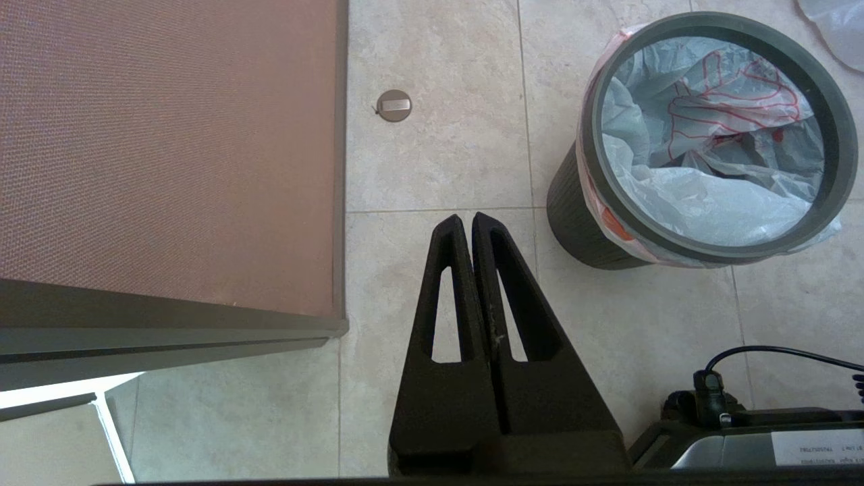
Query: Someone wants to drag the round drain cover near (394, 102) to the limp bag near (712, 139). Do they drag it right or left in the picture?
Result: Right
Query: Is the width of the limp bag near (712, 139) under 330mm? Write 1 for yes and 0 for no.
Result: 1
